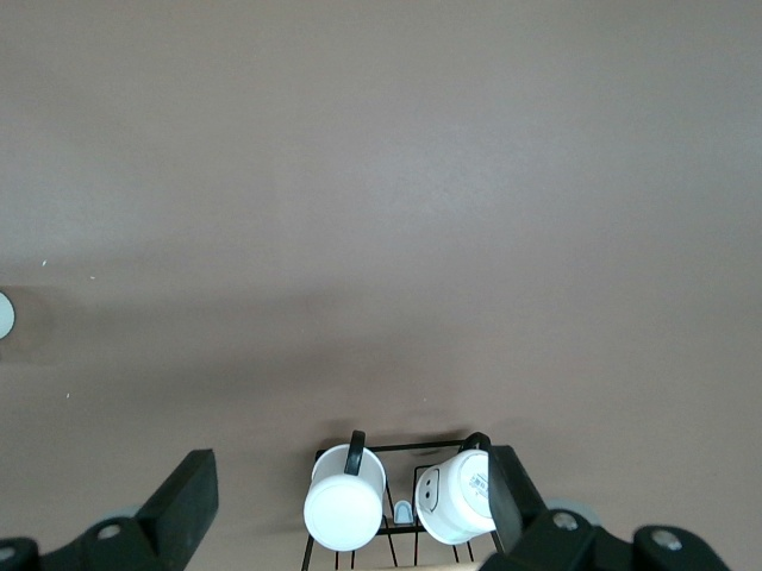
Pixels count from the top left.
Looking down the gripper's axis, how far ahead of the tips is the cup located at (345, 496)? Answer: 315 mm
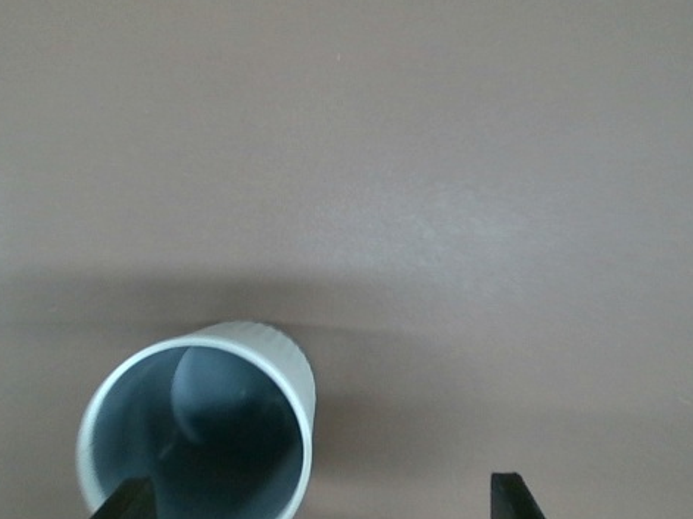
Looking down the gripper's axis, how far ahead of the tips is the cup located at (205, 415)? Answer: 128 mm
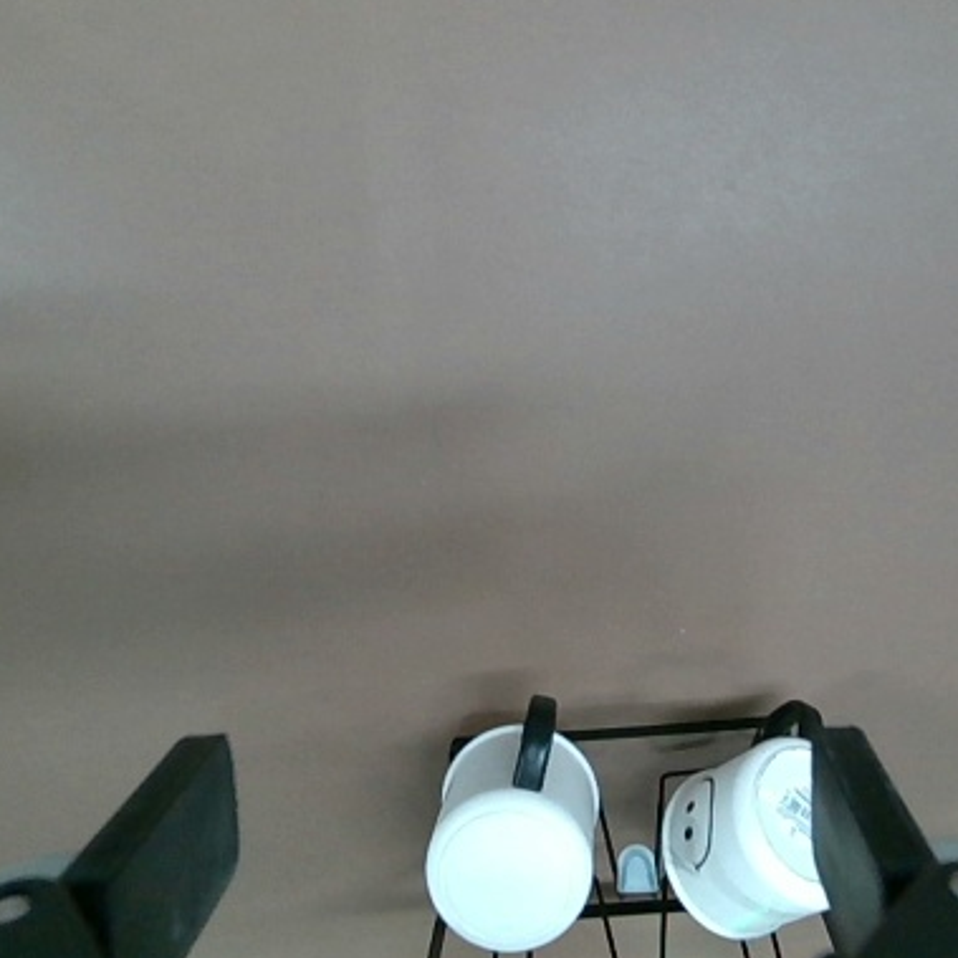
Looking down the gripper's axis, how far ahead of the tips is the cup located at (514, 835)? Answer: 316 mm
